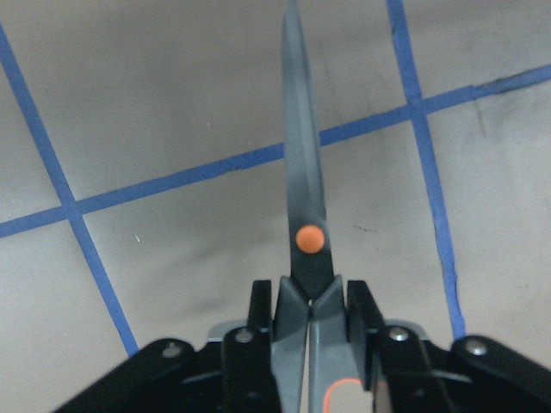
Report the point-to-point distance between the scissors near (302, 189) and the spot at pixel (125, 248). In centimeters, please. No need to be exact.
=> approx 18 cm
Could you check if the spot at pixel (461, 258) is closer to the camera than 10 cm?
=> No
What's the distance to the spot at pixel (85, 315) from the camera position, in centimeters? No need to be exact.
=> Estimated at 29 cm.
